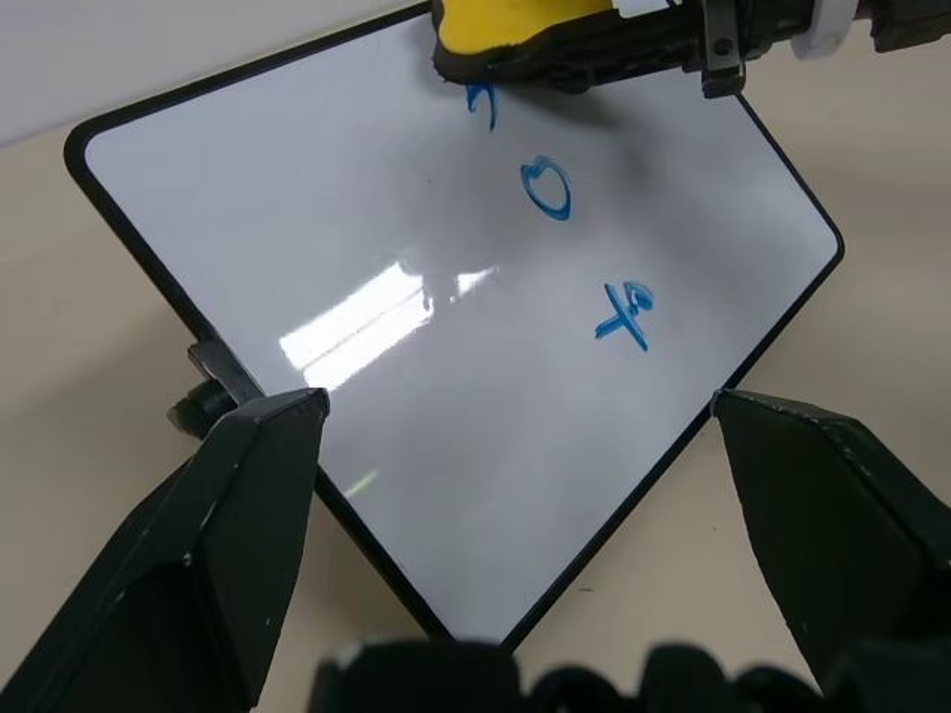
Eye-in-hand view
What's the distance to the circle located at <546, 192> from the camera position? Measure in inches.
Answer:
8.5 in
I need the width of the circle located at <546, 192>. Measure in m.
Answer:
0.026 m
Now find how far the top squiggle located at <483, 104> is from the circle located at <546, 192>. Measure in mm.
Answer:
39 mm
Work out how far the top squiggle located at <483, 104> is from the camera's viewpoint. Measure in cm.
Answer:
21.4 cm
